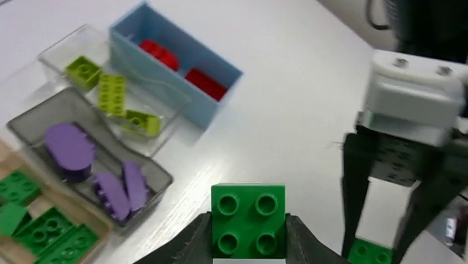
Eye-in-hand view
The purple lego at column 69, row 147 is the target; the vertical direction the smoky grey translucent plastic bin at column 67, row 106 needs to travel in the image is down.
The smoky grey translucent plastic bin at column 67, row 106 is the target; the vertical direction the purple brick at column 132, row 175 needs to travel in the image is up.
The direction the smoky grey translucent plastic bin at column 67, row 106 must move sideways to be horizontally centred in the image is right.
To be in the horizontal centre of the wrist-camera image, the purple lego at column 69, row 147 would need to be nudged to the right.
